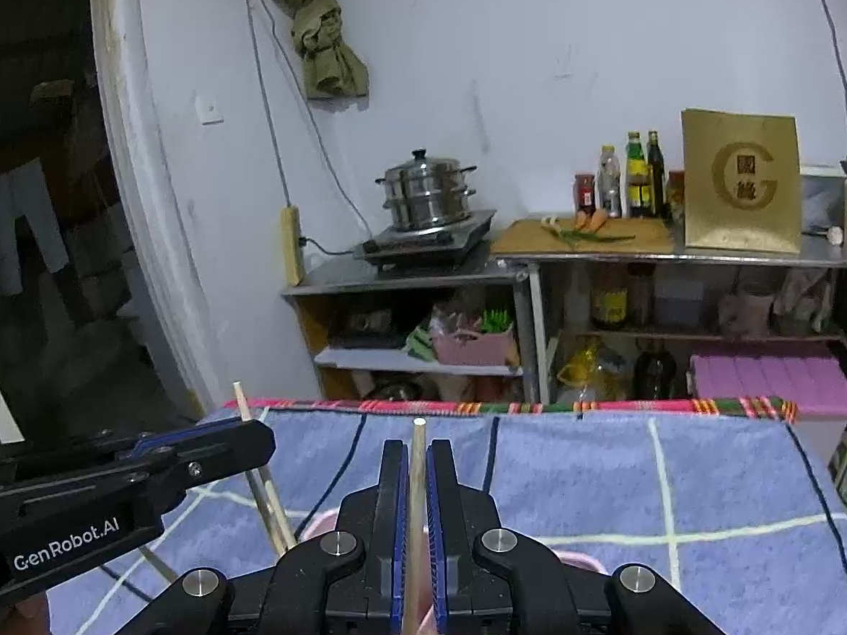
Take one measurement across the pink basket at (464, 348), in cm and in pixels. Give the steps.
True span ≈ 21.6 cm
Edge pixels: (435, 350), (512, 347)
Apparent span = √((512 - 435)² + (350 - 347)²) = 77 px
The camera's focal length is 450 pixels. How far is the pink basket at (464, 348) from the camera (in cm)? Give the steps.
Distance from the camera = focal length × true span / apparent span = 450 × 21.6 / 77 = 126.2 cm
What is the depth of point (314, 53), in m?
1.302
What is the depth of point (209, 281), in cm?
109.2
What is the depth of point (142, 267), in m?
1.119
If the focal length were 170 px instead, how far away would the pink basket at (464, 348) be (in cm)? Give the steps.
Distance from the camera = focal length × true span / apparent span = 170 × 21.6 / 77 = 47.7 cm
